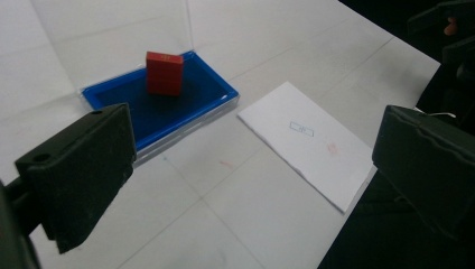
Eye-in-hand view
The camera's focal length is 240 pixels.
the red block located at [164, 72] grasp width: 0.032 m
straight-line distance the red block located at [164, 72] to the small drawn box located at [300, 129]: 0.164 m
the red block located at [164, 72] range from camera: 0.223 m
